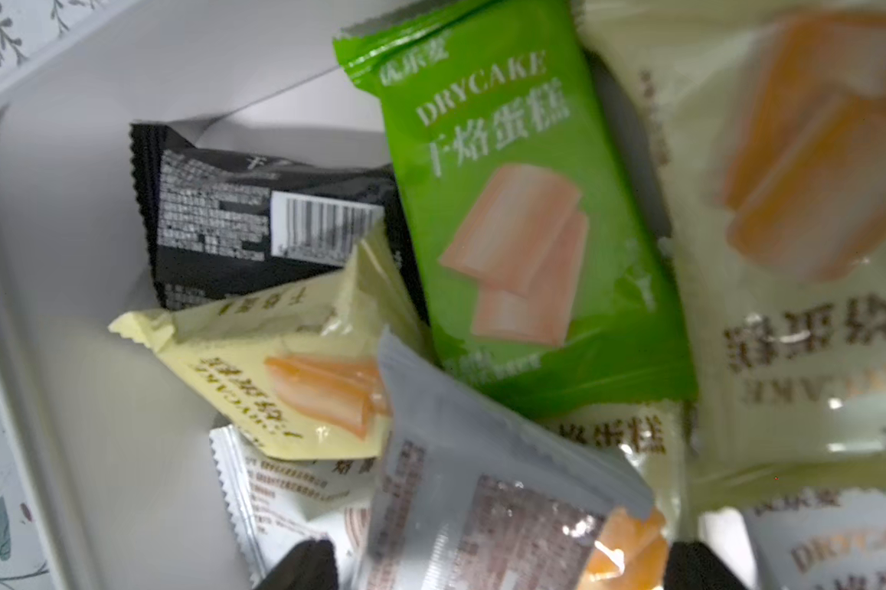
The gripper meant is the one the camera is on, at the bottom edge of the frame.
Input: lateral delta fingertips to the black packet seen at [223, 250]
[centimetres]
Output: Approximately 7.0 centimetres to the left.
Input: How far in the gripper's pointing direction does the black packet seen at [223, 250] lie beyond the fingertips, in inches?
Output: The black packet seen at [223, 250]: 2.0 inches.
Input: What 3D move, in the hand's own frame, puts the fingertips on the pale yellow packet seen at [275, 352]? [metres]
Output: It's 0.050 metres to the left, 0.025 metres up and 0.029 metres forward.
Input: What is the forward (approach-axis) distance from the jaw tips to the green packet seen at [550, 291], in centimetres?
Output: About 2.2 centimetres along the axis.
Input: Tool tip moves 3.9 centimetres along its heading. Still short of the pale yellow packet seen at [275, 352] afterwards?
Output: No
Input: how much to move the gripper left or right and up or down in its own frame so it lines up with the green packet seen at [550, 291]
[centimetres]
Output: Aligning the claw with the green packet seen at [550, 291] in the gripper frame takes 0.8 centimetres to the right and 4.2 centimetres up.
